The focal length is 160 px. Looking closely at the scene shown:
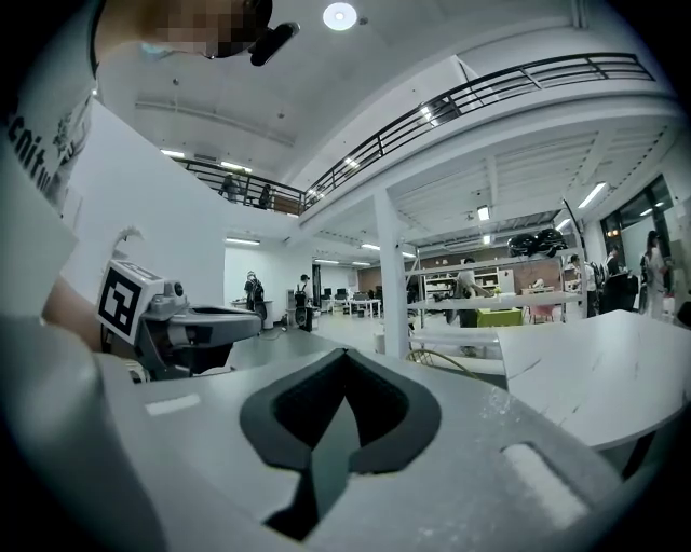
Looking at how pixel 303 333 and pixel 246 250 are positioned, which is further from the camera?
pixel 246 250

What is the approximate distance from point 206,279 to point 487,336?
2.989m

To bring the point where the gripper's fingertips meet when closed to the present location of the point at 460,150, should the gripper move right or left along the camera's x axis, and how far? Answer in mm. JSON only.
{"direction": "right", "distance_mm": 1243}

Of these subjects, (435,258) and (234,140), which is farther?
(435,258)

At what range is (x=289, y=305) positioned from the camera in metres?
4.666

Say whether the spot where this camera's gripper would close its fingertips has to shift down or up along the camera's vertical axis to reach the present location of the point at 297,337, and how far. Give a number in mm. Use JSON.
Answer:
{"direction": "down", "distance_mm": 1339}

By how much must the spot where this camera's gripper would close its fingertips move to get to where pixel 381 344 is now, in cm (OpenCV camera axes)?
(62.9, 120.2, 244.3)

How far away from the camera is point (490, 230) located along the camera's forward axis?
1.536m

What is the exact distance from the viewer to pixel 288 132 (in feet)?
12.624

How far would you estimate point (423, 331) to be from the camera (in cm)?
204.4

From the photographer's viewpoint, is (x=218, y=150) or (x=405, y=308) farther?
(x=218, y=150)

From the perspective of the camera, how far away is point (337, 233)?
14.543 ft

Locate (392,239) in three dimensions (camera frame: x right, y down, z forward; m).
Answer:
(0.599, -0.372, 1.973)

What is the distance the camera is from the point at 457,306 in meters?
1.474

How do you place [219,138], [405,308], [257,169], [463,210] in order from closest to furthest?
[405,308] < [463,210] < [219,138] < [257,169]

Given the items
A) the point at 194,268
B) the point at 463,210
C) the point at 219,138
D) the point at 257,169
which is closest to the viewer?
the point at 194,268

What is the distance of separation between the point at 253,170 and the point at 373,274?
21.814 ft

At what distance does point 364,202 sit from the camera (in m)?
2.384

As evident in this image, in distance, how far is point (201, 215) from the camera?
4.304 ft

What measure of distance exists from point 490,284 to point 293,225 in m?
6.401

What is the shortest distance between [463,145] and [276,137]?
16.812 ft

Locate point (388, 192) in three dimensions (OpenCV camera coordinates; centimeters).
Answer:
(59.8, -105.9, 207.4)

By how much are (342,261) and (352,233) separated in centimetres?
241.7

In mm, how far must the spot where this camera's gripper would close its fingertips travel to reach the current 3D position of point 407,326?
2078

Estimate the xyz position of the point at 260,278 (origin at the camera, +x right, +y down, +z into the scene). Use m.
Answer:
(-2.325, 0.254, 4.239)

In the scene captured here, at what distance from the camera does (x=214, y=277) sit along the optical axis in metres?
1.427

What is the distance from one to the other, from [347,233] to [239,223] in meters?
2.687
